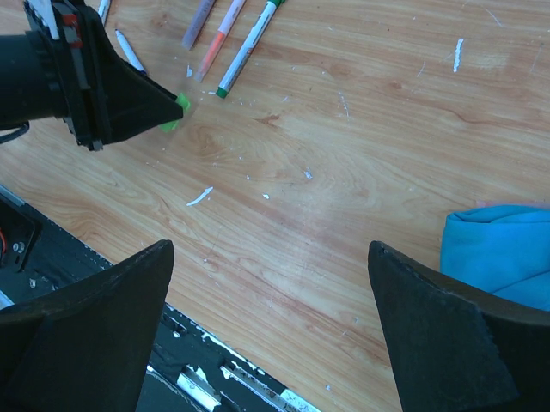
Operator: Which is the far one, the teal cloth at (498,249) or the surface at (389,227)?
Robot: Of the two, the teal cloth at (498,249) and the surface at (389,227), the farther is the surface at (389,227).
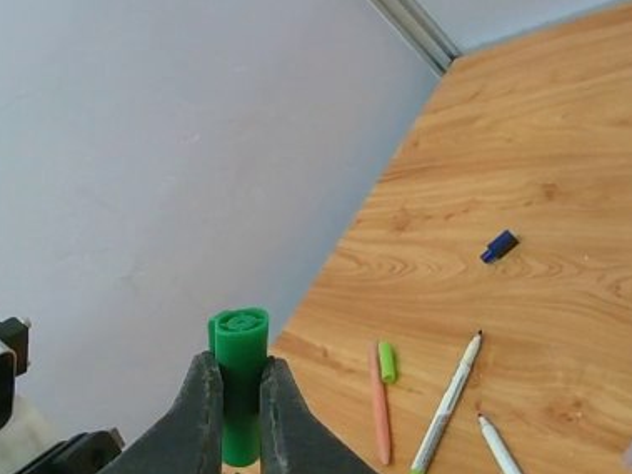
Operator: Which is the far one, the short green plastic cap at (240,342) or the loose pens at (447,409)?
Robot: Of the two, the short green plastic cap at (240,342) and the loose pens at (447,409), the farther is the loose pens.
